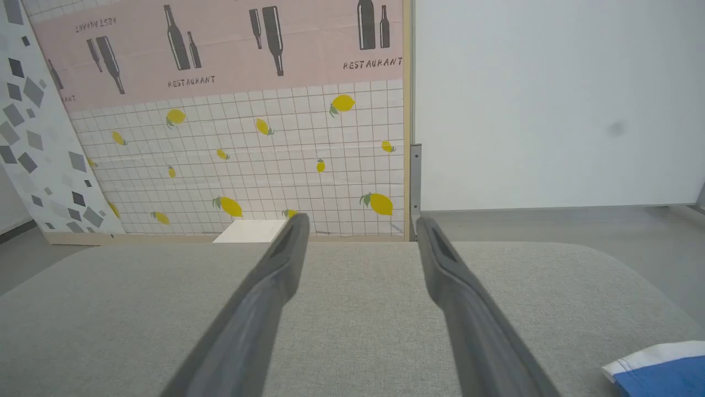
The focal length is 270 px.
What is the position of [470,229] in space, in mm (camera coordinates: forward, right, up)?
(1119, 473, -127)

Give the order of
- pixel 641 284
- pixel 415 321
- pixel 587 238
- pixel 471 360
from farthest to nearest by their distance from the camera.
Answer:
pixel 587 238, pixel 641 284, pixel 415 321, pixel 471 360

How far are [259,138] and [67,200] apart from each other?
1.002 m

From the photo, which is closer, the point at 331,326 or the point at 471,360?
the point at 471,360

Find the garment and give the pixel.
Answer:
(660, 382)

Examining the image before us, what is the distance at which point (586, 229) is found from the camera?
1.078 meters

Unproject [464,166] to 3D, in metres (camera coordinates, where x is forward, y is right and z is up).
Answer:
(1.050, 0.423, 0.122)

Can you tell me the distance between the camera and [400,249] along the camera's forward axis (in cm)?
46.7

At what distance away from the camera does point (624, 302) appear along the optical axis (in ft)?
1.093

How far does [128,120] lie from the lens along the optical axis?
0.948 meters

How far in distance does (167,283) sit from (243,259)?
116 millimetres

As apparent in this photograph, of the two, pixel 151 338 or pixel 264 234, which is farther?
pixel 264 234

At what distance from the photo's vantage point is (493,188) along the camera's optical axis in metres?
1.076

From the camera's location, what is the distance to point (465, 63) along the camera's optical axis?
90.3 centimetres

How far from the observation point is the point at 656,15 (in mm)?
778

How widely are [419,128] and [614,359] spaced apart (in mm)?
856

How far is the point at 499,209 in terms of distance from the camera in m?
1.108

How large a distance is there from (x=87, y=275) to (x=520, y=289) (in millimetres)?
700
